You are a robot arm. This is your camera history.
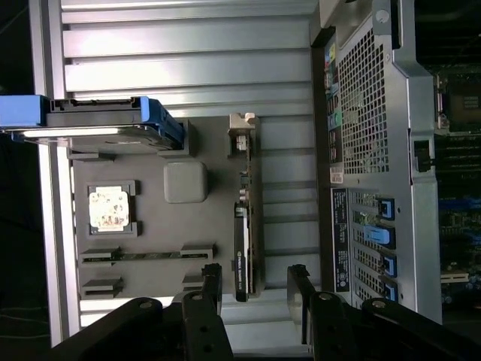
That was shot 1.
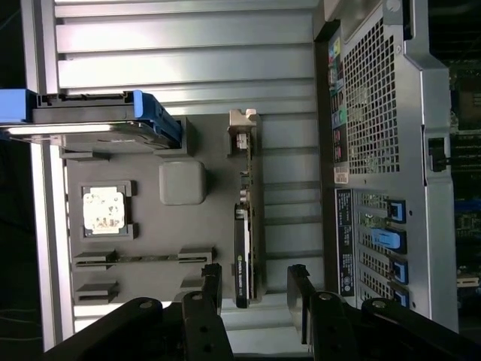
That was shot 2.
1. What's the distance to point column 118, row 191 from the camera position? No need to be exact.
~0.32 metres
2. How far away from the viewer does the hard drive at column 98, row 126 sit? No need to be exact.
~0.18 metres
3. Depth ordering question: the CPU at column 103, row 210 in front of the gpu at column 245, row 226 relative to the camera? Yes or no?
no
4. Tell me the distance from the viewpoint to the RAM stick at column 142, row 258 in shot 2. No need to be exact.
~0.32 metres
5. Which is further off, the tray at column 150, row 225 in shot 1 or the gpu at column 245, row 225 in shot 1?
the tray
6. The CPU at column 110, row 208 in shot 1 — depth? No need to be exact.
~0.33 metres
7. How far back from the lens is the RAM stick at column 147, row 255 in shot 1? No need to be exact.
~0.33 metres
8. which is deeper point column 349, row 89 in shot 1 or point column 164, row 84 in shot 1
point column 164, row 84 in shot 1
